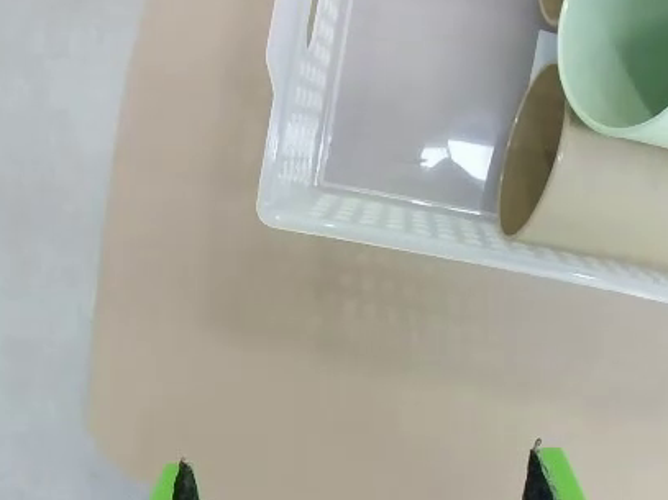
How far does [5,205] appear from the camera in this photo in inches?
49.58

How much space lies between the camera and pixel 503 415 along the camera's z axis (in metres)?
0.34

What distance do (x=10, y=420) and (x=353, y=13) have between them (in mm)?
1476

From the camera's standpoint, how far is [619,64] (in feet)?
0.73

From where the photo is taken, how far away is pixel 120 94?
116.7 centimetres

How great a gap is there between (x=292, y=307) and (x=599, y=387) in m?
0.19

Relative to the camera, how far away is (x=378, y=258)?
0.33 metres

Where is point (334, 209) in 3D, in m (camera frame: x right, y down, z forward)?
(0.000, -0.020, 0.289)

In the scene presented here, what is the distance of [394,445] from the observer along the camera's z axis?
1.143ft

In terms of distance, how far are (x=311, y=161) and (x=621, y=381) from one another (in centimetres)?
22.5

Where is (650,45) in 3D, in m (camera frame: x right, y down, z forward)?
(0.132, -0.090, 0.216)

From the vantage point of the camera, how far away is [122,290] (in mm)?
353

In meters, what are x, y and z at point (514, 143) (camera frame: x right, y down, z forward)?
(0.094, -0.057, 0.300)

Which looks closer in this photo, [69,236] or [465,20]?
[465,20]

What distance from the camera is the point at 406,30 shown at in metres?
0.31

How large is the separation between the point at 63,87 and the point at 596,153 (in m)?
1.25

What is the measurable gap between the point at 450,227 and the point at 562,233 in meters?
0.07

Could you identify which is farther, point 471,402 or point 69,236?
point 69,236

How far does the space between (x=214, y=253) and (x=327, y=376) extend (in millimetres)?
99

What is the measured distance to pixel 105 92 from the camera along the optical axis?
1.19 m
